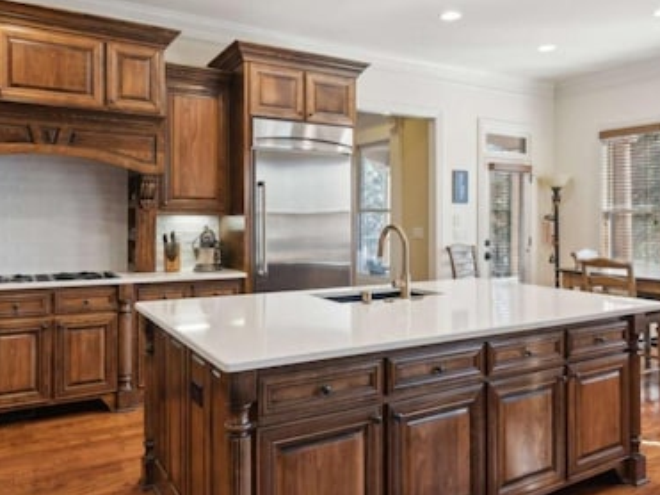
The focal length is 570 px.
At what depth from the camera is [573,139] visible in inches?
263

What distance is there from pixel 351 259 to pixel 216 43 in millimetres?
2131

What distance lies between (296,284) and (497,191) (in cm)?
315

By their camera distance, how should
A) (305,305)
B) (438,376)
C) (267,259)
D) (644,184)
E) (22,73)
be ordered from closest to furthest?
1. (438,376)
2. (305,305)
3. (22,73)
4. (267,259)
5. (644,184)

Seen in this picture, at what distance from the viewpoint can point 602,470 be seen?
8.77ft

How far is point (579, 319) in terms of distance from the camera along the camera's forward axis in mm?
2463

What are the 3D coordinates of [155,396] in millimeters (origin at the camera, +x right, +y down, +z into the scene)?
(-806, 684, 2690)

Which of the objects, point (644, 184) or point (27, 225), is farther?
point (644, 184)

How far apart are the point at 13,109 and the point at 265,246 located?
192 cm

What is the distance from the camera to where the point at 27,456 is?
10.5 ft

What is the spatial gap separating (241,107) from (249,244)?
3.43 feet

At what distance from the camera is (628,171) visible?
20.2ft

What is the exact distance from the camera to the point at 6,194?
409cm

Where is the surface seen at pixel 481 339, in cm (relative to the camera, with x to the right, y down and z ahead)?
(59, 36, 225)

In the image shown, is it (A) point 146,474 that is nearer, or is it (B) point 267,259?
(A) point 146,474

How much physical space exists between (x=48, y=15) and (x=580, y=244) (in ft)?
18.9

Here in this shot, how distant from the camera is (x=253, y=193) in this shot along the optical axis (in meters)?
4.32

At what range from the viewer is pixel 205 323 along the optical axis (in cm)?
226

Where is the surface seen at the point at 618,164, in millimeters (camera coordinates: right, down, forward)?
(3200, -923, 6261)

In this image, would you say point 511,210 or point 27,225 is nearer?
point 27,225

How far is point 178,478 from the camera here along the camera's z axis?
2.37 m

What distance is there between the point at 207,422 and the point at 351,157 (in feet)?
10.2

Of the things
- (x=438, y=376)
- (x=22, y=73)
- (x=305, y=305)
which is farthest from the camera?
(x=22, y=73)
